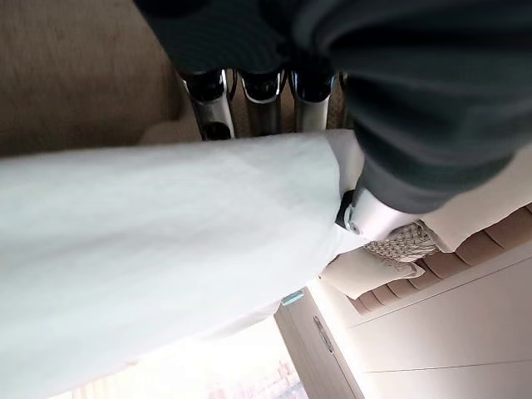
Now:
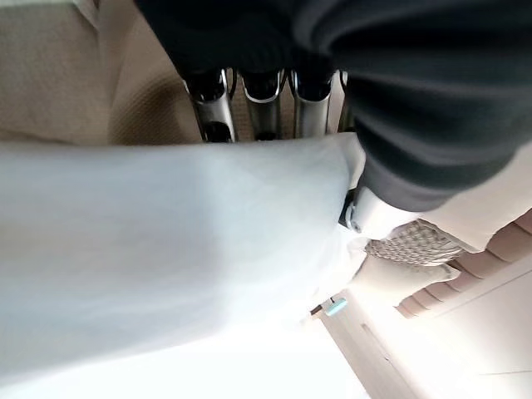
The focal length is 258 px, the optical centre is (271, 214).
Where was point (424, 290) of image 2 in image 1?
[385, 286]
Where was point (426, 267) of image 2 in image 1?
[398, 262]
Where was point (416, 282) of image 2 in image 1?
[384, 276]
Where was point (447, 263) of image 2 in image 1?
[415, 262]
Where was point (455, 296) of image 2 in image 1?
[412, 293]
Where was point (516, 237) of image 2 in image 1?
[482, 244]
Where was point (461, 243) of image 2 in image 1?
[439, 241]
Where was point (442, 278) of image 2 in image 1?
[407, 276]
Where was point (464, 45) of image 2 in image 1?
on the gripper
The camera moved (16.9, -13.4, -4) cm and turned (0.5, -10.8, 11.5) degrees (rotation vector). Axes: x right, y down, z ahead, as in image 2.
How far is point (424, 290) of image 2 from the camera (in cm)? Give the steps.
Same point in image 1: (385, 286)
Lens distortion: small
With the camera's turn undone = (385, 286) rotated by (-0.5, 10.8, -11.5) degrees = (464, 265)
Shift in x = 464 − 424 = 40 px
Pixels from centre = 464 − 271 = 193 px
Depth = (focal length × move right − pixels from centre × move ahead) ÷ shift = (258 × 16.9 − 193 × (-4)) ÷ 40 = (4360.2 − (-772)) ÷ 40 = 5132.2 ÷ 40 = 128.3 cm
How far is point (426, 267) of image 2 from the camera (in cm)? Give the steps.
Same point in image 1: (398, 262)
Lens distortion: small
With the camera's turn undone = (398, 262) rotated by (-0.5, 10.8, -11.5) degrees = (474, 236)
Shift in x = 474 − 426 = 48 px
Pixels from centre = 474 − 271 = 203 px
Depth = (focal length × move right − pixels from centre × move ahead) ÷ shift = (258 × 16.9 − 203 × (-4)) ÷ 48 = (4360.2 − (-812)) ÷ 48 = 5172.2 ÷ 48 = 107.8 cm
